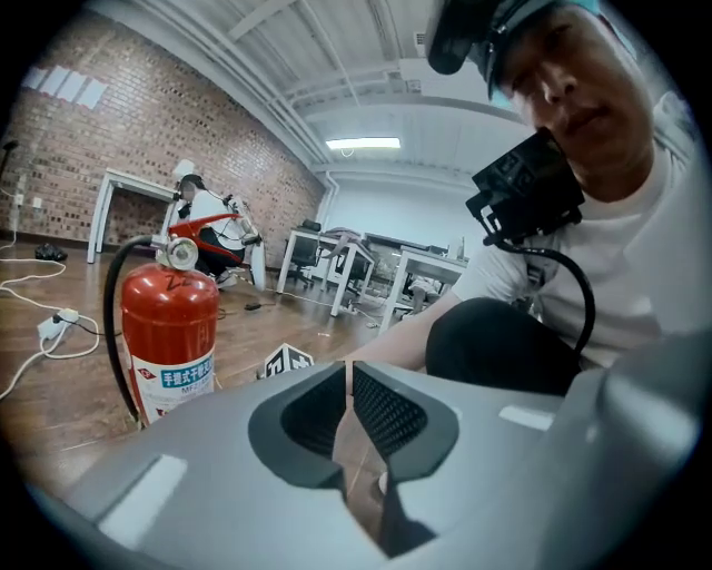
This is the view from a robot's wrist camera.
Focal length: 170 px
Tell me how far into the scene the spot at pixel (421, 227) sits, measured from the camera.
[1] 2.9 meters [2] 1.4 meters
1
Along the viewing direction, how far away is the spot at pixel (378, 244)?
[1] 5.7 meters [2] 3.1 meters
2
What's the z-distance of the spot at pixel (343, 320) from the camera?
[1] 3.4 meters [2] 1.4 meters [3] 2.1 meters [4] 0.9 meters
2
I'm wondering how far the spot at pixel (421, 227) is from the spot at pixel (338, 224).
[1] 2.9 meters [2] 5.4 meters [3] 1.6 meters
3
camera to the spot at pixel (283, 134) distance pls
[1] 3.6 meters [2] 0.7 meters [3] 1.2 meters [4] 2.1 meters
4
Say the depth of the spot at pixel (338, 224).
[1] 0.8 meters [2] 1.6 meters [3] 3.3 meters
3
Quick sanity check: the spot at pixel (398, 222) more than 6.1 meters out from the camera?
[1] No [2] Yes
1
